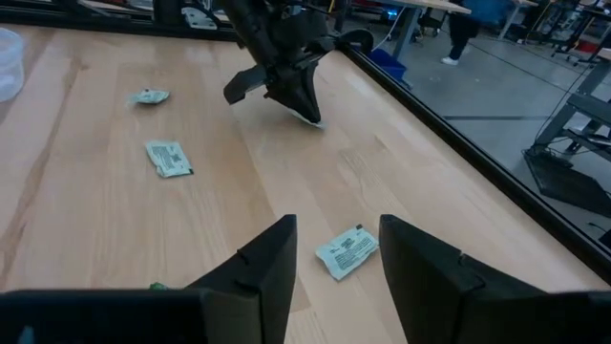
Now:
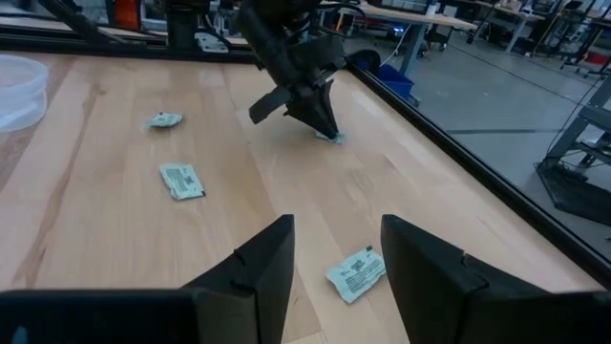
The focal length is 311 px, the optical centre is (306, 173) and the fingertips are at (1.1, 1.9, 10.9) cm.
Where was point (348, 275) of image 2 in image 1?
[338, 252]
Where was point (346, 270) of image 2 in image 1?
[335, 248]
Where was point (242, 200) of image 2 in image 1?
[231, 178]
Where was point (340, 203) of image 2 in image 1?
[330, 182]
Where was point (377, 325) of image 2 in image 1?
[367, 302]
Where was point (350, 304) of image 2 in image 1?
[340, 281]
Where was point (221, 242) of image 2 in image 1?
[208, 220]
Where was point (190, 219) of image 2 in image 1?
[177, 197]
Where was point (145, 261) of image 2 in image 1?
[130, 239]
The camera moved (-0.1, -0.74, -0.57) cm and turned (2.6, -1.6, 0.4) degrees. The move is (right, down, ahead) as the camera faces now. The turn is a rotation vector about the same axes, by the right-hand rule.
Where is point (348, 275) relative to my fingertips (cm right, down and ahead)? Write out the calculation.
In image 1: (338, 252)
Lens distortion: small
Without the rotation = (338, 252) rotated by (-2.6, 1.6, -0.4) degrees = (348, 267)
Shift in y = 267 − 275 = -8 px, too small to triangulate
Depth by eye ≈ 26.3 cm
Right of the camera = (x − centre x) × depth / focal length = (348 − 306) × 26.3 / 311 = 3.6 cm
Down from the camera = (y − centre y) × depth / focal length = (275 − 173) × 26.3 / 311 = 8.6 cm
From the fingertips = (right, down, depth) − fingertips = (3.6, 8.6, 26.3) − (1.1, 1.9, 10.9) = (2.5, 6.7, 15.4) cm
Would the fingertips close on that exact spot? no
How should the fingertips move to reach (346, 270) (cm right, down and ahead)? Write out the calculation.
In image 1: (335, 248)
Lens distortion: small
Without the rotation = (335, 248) rotated by (-2.6, 1.6, -0.4) degrees = (345, 263)
Shift in y = 263 − 270 = -7 px, too small to triangulate
Depth by eye ≈ 26.6 cm
Right of the camera = (x − centre x) × depth / focal length = (346 − 306) × 26.6 / 311 = 3.4 cm
Down from the camera = (y − centre y) × depth / focal length = (270 − 173) × 26.6 / 311 = 8.3 cm
From the fingertips = (right, down, depth) − fingertips = (3.4, 8.3, 26.6) − (1.1, 1.9, 10.9) = (2.3, 6.4, 15.7) cm
Would the fingertips close on that exact spot? no
